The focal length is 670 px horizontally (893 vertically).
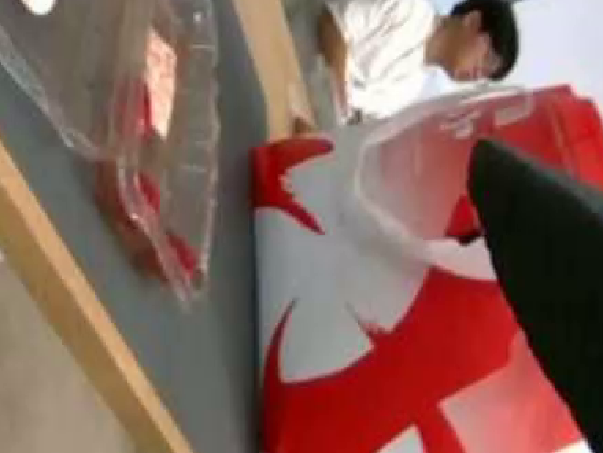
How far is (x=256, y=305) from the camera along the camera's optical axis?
0.598 meters

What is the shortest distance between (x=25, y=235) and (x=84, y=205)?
1.88 inches

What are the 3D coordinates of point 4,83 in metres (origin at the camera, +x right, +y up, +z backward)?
(-0.127, 0.046, -0.264)

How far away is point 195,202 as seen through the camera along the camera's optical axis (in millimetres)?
401

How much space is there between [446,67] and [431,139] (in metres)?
2.216

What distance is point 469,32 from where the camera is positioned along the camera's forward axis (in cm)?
265.0

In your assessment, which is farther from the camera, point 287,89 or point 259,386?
point 287,89

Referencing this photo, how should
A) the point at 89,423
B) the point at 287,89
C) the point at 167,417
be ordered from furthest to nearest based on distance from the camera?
1. the point at 89,423
2. the point at 287,89
3. the point at 167,417

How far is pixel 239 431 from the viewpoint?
0.505 meters

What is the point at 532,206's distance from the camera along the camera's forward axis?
11.6cm

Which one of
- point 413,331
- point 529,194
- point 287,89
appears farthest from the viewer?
point 287,89

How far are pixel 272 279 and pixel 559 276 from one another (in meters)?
0.483

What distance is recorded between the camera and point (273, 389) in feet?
1.783

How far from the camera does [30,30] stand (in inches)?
10.96

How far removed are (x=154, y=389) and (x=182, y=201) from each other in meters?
0.085

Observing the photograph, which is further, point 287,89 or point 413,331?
point 287,89

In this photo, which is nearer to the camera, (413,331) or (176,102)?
(176,102)

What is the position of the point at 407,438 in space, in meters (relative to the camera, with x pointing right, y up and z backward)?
(0.070, -0.110, -0.500)

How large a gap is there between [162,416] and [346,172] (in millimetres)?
269

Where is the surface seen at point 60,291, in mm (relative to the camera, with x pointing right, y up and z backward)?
(-114, -24, -301)

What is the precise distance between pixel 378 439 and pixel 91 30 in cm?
30.6

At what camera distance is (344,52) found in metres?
2.477

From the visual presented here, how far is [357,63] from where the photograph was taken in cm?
256.8
